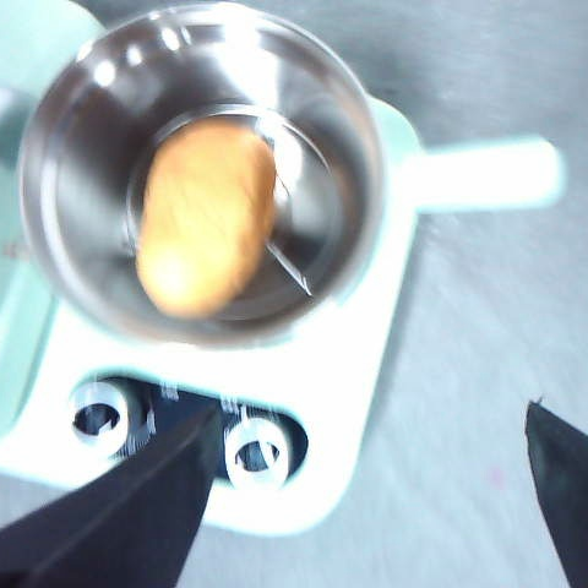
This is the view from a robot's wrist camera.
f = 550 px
- What size is the tan potato along its longest edge?
- 0.090 m
- Please work out how wide the tan potato is.
- 0.054 m
- Work out how far the tan potato is from the camera's viewpoint.
- 0.232 m
